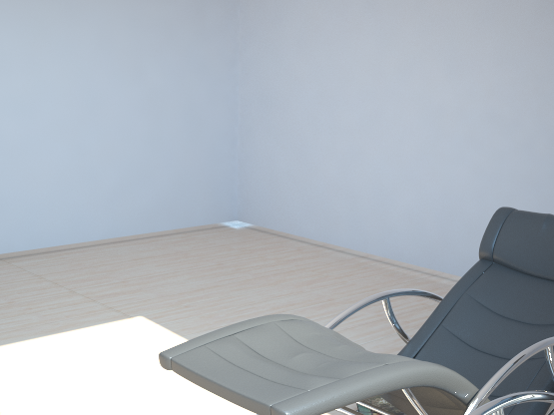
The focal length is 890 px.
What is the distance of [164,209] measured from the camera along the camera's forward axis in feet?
25.6

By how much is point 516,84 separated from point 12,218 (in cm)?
390

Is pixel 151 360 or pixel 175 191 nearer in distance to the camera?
pixel 151 360

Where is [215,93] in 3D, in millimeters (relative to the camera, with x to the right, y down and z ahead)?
(-558, -1034, 7984)

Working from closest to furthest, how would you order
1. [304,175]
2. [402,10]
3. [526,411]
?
[526,411] → [402,10] → [304,175]

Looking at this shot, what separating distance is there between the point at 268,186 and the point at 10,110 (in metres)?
2.35

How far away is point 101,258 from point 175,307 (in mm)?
1474

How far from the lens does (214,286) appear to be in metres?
6.20

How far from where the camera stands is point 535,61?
5.76 meters

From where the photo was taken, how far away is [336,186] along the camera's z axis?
7.30 meters

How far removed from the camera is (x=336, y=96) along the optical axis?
7.19 meters

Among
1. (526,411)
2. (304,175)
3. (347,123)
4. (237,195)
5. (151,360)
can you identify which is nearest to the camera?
(526,411)

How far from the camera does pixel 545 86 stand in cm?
572

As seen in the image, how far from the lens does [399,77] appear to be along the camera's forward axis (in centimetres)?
666

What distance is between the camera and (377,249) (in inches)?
277

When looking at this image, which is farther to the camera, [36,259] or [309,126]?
[309,126]

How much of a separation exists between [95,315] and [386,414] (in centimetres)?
285

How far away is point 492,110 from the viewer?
19.9ft

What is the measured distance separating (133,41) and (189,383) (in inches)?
149

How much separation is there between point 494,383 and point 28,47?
16.5 ft

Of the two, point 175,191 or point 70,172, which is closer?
point 70,172

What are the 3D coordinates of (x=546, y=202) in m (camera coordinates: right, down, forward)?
(1.79, -0.04, 5.81)

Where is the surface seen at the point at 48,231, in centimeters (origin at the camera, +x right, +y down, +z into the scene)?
(-182, 19, 712)
